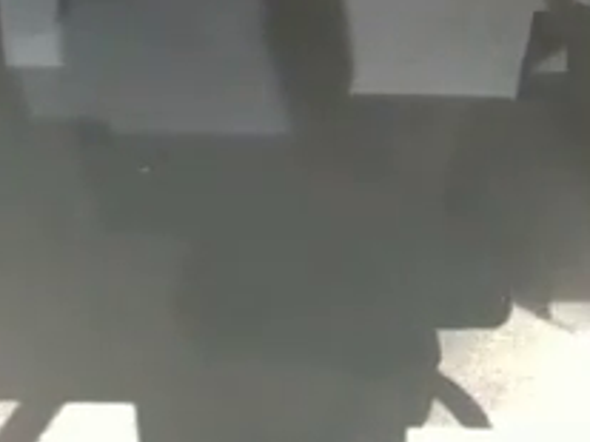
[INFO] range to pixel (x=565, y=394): 16.9 centimeters
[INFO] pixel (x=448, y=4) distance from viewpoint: 16.6 centimeters
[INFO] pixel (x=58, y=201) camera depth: 16.3 centimeters
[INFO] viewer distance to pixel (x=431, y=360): 16.8 centimeters
